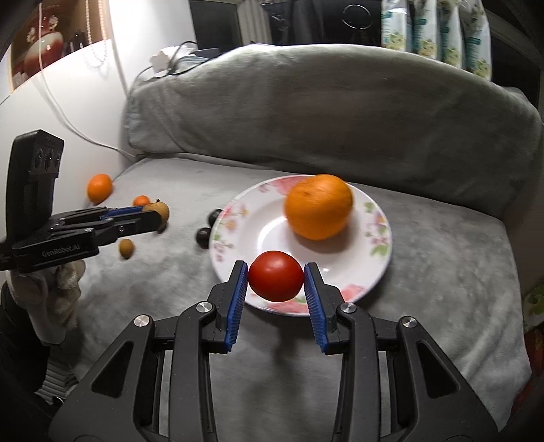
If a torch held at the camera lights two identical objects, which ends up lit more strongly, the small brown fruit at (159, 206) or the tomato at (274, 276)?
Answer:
the tomato
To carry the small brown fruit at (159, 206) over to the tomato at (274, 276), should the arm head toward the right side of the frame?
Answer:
yes
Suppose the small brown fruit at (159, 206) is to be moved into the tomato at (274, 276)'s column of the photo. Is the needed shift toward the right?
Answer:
yes
